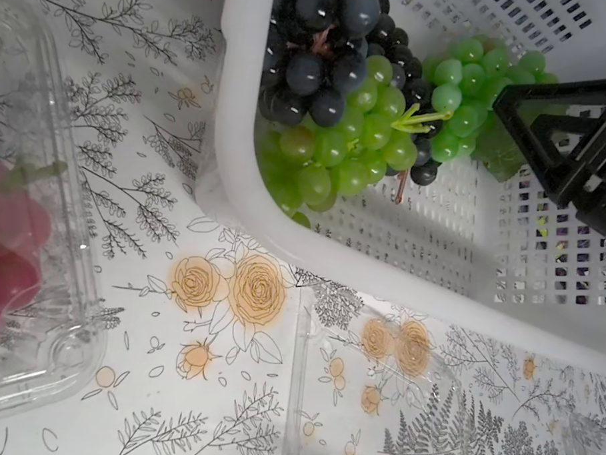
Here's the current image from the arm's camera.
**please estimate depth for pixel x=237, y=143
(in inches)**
5.6 inches

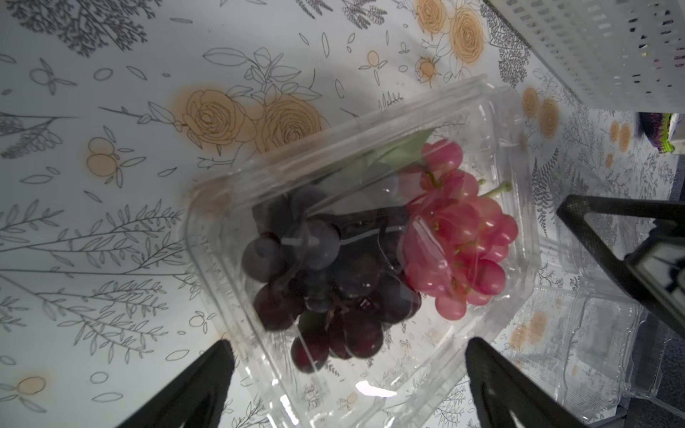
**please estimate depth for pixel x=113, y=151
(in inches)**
4.4 inches

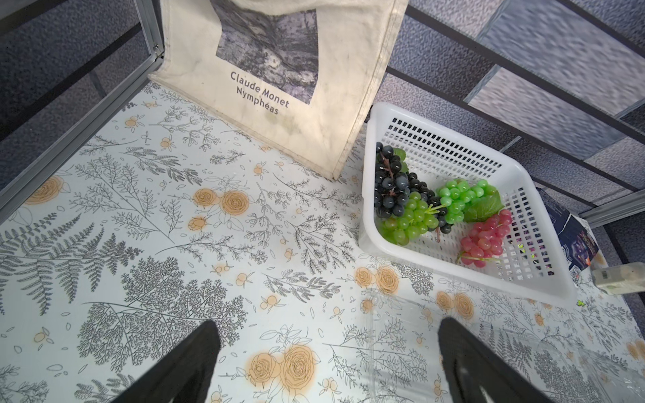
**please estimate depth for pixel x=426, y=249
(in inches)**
16.0 inches

